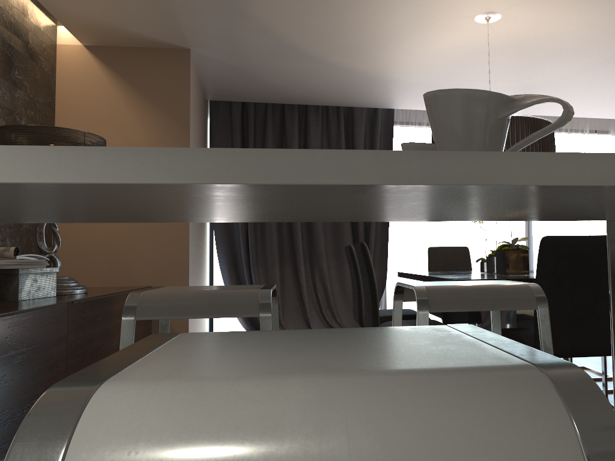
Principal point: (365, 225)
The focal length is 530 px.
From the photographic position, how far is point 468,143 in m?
0.76

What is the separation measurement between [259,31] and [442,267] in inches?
94.0

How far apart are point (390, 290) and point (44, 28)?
4.09 m

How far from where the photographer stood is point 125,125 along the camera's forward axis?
397 cm

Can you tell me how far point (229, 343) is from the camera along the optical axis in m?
0.47

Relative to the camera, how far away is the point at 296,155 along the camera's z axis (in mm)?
603

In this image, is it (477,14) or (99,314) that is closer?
(99,314)

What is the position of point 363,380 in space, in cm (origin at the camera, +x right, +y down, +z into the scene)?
(0, 10, 33)

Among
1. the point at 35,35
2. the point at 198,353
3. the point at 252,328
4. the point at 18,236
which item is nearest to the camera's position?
the point at 198,353

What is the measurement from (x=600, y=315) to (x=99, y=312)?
2582 millimetres

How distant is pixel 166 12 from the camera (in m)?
3.47

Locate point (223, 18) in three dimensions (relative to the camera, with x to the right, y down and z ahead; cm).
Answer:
(-96, -140, 356)

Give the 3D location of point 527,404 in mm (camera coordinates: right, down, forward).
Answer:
(98, 109, 320)

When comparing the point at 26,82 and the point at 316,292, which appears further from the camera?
the point at 316,292

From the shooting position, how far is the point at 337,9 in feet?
11.4

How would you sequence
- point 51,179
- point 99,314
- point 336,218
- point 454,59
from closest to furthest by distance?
1. point 51,179
2. point 336,218
3. point 99,314
4. point 454,59

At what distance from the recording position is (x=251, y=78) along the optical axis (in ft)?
15.6

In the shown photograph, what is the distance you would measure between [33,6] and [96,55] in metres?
0.49

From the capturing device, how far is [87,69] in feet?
13.0

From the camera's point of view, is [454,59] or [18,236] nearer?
[18,236]

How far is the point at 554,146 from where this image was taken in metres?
3.34

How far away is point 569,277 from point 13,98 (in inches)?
136

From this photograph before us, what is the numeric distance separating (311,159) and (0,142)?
300 centimetres
